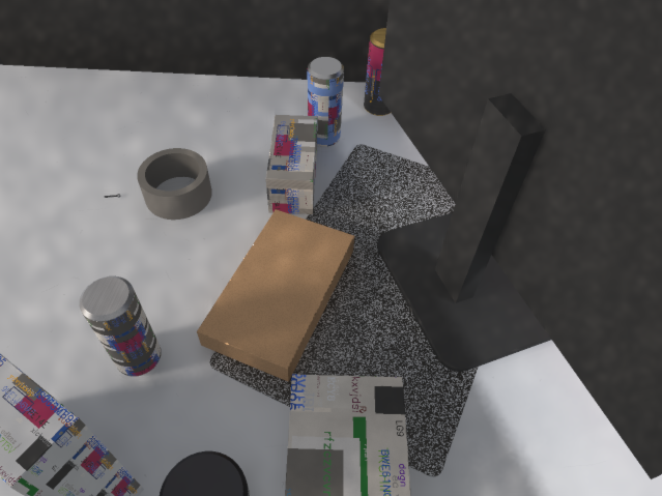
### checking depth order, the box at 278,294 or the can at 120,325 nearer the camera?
The can

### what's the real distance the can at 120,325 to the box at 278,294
18.9 centimetres

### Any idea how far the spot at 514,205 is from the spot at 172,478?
43.3 centimetres

